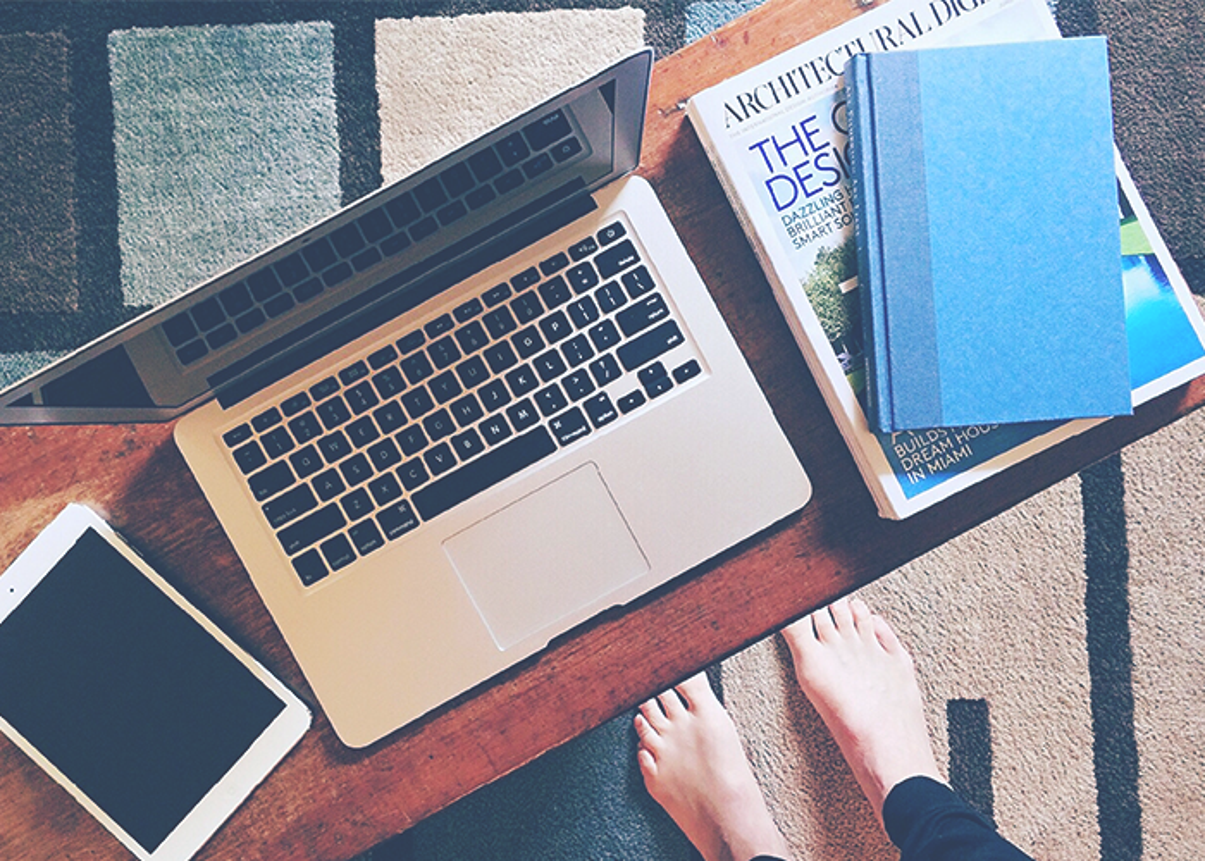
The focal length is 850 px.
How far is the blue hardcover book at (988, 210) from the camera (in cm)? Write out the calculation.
Opposite edges: (973, 46), (1001, 423)
Real size ≈ 25.7 cm
Size in the image = √((1001 − 973)² + (423 − 46)²) = 378 px
Depth = focal length × real size / size in the image = 850 × 25.7 / 378 = 57.8 cm
